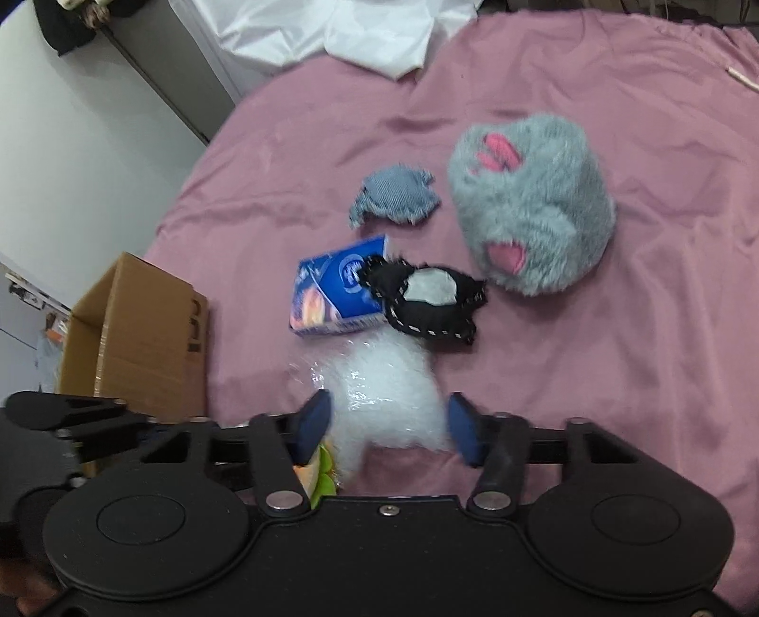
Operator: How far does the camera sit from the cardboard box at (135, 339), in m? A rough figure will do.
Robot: ~0.20 metres.
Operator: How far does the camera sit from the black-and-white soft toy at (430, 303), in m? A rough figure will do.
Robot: ~0.17 metres.
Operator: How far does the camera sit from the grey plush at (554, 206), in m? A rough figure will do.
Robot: ~0.13 metres.
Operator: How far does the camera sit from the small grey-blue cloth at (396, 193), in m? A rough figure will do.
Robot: ~0.22 metres.
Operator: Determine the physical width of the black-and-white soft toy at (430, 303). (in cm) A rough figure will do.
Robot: ~5 centimetres.
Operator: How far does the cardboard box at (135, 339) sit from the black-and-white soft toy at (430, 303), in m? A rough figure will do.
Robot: ~0.20 metres.
